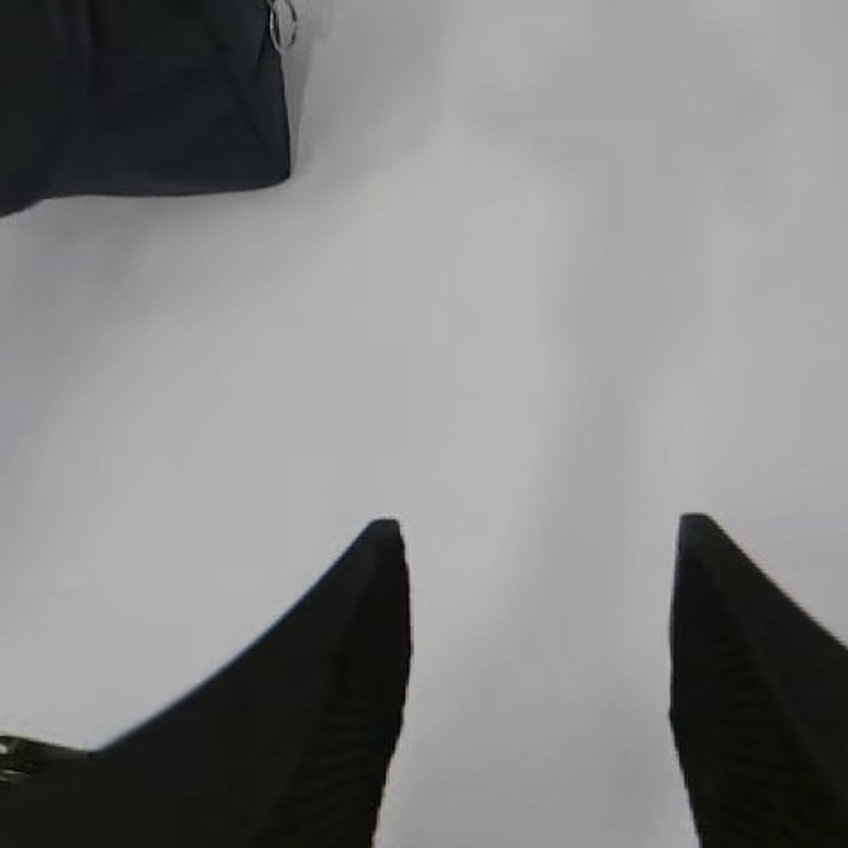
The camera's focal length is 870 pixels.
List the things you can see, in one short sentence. I can see a dark fabric item with a metal ring, a pale grey surface and my two black gripper fingers.
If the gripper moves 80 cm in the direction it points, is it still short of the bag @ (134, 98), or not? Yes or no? no
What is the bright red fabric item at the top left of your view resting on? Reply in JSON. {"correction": "the fabric item at the top left is dark, nearly black, not bright red", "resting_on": "a plain pale grey surface"}
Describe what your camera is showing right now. Two dark gripper fingers reach over a plain pale grey surface, with part of a dark fabric item that has a metal ring in the upper left corner.
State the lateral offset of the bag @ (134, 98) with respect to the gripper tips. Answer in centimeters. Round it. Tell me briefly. Close to 18 cm left.
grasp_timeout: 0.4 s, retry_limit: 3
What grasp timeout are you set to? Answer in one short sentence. My grasp timeout is set to 0.4 s.
